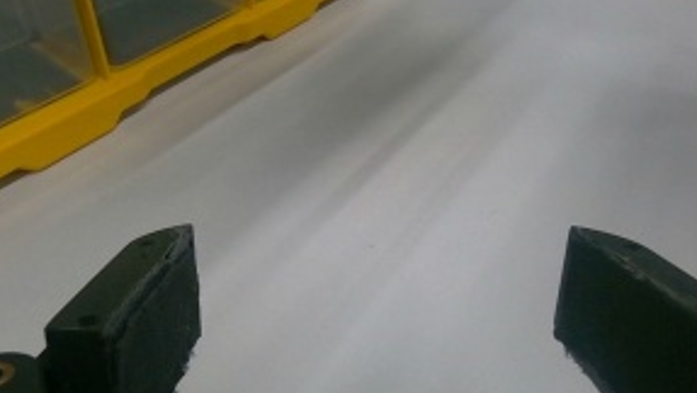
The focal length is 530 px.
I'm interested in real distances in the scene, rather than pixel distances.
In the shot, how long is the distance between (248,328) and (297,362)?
2.7 centimetres

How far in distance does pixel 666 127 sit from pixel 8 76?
39.8 cm

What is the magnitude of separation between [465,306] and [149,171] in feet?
0.595

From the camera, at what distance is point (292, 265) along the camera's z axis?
25.2 centimetres

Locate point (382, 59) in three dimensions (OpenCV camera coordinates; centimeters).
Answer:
(2.4, -10.0, 39.3)

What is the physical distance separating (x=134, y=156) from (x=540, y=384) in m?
0.238

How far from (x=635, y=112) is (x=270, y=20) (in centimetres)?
26.4

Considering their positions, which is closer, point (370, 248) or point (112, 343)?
point (112, 343)

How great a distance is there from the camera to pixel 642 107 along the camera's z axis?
379 mm

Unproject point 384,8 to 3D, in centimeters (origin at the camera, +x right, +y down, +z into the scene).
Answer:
(3.0, -15.7, 45.1)

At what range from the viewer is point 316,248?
261mm

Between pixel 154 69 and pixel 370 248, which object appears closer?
pixel 370 248

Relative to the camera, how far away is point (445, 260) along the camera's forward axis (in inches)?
10.39

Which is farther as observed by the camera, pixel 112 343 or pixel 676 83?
pixel 676 83

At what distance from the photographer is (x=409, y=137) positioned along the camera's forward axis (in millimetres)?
331

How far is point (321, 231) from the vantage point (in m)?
0.269

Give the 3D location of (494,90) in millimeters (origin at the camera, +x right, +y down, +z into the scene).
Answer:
(102, -74, 377)

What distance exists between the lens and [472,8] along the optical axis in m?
0.465

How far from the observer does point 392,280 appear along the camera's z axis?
9.91 inches

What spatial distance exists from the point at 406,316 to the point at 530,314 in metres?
0.059

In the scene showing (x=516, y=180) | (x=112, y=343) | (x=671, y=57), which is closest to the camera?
(x=112, y=343)

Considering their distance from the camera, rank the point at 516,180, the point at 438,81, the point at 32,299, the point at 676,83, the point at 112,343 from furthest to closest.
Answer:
the point at 676,83 > the point at 438,81 > the point at 516,180 > the point at 32,299 > the point at 112,343

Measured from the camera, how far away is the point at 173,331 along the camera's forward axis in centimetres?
8.1
